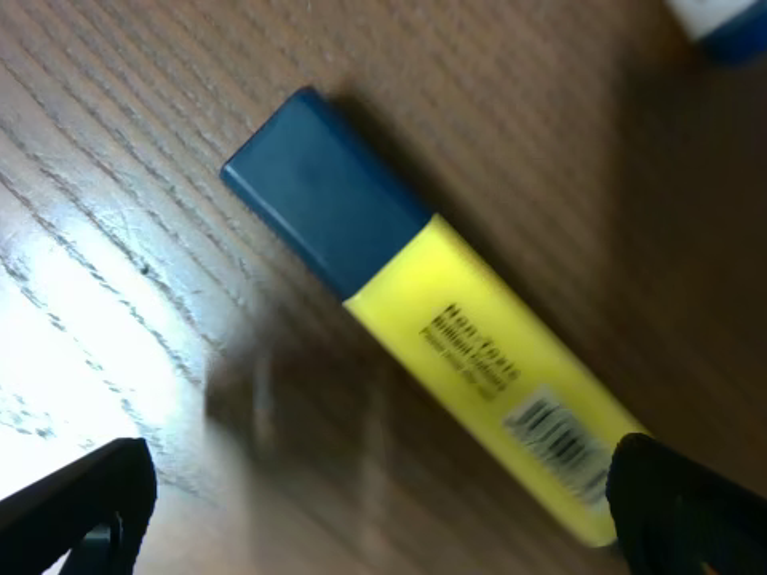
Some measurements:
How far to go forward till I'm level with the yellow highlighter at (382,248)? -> 17 mm
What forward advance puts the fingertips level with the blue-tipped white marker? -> 35 mm
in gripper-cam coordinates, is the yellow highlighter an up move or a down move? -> Up
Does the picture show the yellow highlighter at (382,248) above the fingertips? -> Yes
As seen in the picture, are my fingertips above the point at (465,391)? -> No
